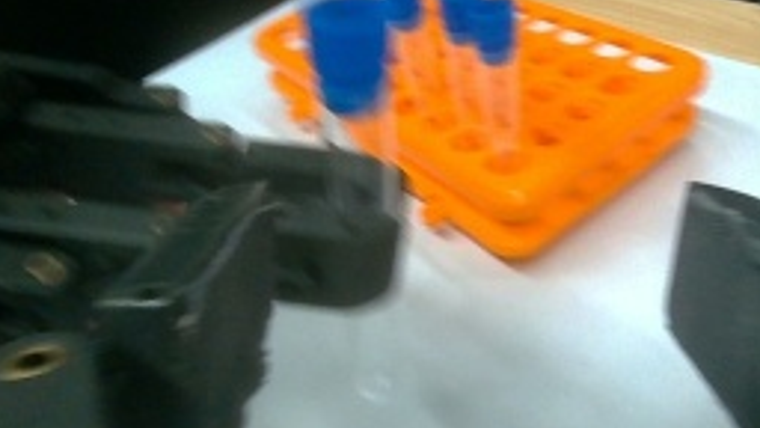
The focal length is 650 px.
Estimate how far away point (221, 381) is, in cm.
7.7
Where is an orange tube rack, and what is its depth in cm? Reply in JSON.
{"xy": [607, 81], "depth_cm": 28.8}
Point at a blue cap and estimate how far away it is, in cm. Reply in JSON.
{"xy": [345, 22], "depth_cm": 11.8}
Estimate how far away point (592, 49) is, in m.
0.309
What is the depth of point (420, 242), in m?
0.305
